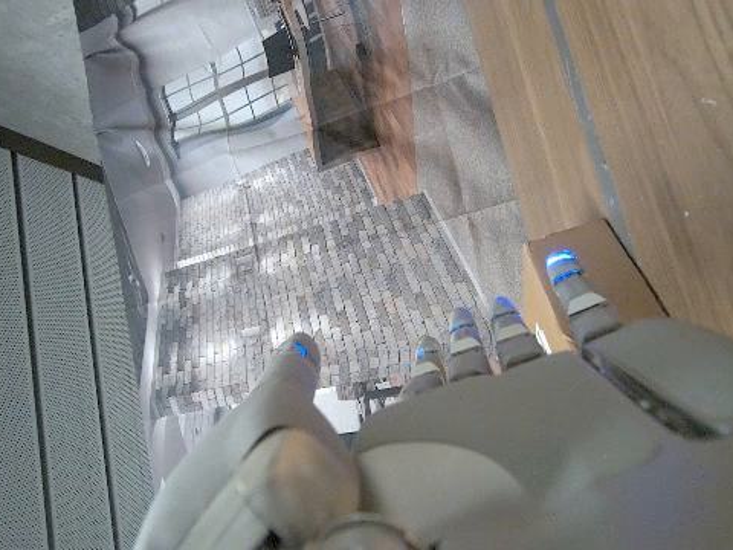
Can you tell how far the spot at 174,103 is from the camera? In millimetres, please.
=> 761 millimeters
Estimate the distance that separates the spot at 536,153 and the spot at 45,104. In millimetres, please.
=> 1623 millimeters
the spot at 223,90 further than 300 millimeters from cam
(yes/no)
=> Yes
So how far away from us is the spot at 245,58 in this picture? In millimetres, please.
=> 721 millimeters
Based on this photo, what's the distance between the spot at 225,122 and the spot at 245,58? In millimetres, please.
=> 127 millimeters
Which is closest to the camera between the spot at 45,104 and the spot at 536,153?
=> The spot at 536,153
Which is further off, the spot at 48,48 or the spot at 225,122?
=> The spot at 48,48
